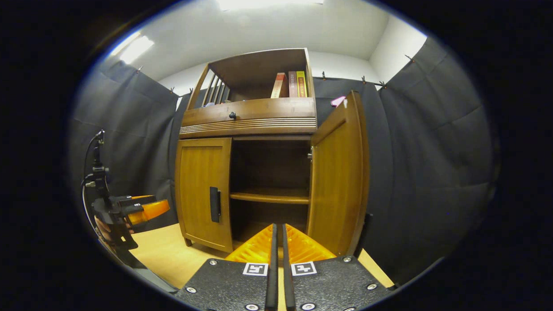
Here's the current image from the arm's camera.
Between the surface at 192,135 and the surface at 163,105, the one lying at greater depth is the surface at 163,105.
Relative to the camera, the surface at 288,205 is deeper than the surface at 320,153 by 444 mm.
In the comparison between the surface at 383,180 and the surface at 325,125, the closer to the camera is the surface at 325,125.
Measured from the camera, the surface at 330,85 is 998 mm away.
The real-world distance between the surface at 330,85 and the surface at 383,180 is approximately 947 mm.
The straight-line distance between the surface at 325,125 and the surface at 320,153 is 86 mm.
